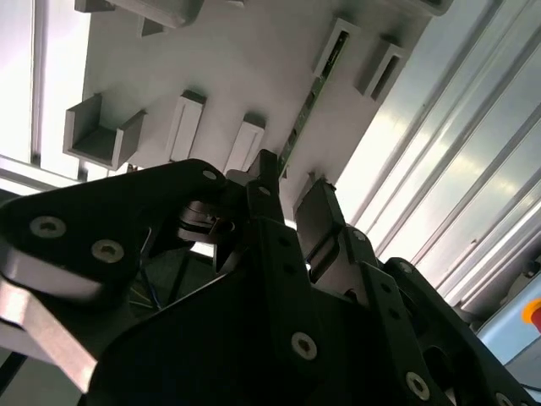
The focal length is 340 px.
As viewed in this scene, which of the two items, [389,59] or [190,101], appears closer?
[389,59]

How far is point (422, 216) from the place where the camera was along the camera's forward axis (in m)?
0.303

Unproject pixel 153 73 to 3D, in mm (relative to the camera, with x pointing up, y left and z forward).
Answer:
(91, 82, 236)

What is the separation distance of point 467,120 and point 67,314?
285 millimetres

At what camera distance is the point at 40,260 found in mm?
59

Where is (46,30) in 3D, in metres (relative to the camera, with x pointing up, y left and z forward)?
(0.120, 0.156, 0.232)

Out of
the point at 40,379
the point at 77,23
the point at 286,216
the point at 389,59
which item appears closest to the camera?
the point at 389,59

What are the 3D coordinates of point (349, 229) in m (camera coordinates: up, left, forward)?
(-0.010, -0.029, 0.122)

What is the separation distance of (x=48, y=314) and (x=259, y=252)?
45 mm

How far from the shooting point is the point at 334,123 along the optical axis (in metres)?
0.252

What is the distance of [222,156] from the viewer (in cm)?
26.7

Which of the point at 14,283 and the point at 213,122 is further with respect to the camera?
the point at 213,122

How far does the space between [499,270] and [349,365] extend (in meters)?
0.339

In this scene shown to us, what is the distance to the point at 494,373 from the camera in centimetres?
8.4

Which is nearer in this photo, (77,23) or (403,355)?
(403,355)

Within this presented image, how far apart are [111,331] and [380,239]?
0.291 meters

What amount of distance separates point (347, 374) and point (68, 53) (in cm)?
27.4

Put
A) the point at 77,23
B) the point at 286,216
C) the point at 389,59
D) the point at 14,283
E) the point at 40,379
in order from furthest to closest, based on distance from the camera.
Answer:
1. the point at 40,379
2. the point at 286,216
3. the point at 77,23
4. the point at 389,59
5. the point at 14,283

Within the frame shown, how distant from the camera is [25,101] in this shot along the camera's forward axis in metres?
0.258

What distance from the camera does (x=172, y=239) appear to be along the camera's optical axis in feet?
0.334

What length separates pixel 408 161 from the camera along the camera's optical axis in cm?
27.6

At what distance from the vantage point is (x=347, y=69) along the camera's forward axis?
231 mm

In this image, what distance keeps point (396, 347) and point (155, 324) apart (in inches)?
2.01
